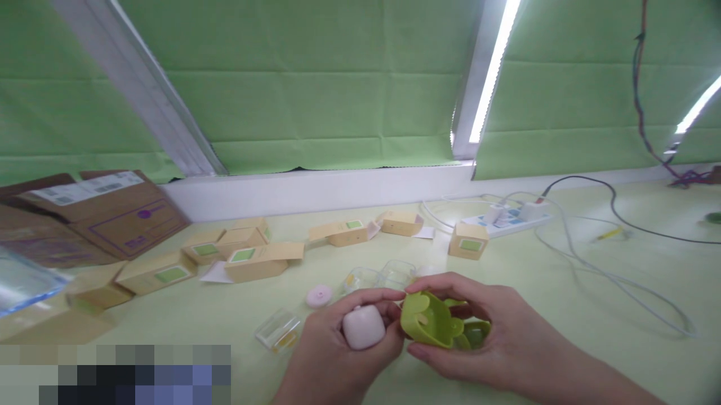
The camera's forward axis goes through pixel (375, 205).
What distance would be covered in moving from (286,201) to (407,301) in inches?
19.10

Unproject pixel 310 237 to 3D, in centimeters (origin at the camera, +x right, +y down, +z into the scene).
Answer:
(-13.4, 8.9, 38.0)

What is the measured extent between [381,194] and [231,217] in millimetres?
442

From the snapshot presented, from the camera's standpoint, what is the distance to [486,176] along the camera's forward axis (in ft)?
1.870

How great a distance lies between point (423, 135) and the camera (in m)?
0.572

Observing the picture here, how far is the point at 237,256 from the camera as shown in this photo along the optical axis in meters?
0.309

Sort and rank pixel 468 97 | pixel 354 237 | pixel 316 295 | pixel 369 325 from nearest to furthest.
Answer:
1. pixel 369 325
2. pixel 316 295
3. pixel 354 237
4. pixel 468 97

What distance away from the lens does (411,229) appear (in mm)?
394

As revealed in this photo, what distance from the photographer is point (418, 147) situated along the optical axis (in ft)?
1.884

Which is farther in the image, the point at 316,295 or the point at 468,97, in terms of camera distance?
the point at 468,97

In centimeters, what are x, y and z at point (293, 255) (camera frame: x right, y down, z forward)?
(-14.2, 11.7, 31.7)

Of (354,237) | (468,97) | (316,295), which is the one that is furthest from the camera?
(468,97)

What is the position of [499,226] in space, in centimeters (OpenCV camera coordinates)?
(27.0, 6.1, 40.1)

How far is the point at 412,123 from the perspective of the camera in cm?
55.8

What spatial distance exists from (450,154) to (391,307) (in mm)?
585

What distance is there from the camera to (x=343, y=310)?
162 millimetres

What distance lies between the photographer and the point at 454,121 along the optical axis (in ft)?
1.839

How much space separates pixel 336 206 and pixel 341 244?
19.6 cm

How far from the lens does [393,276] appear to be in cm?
31.1

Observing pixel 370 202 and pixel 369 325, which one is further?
pixel 370 202

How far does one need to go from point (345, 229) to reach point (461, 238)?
219 mm

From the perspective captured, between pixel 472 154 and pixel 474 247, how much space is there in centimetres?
45.7
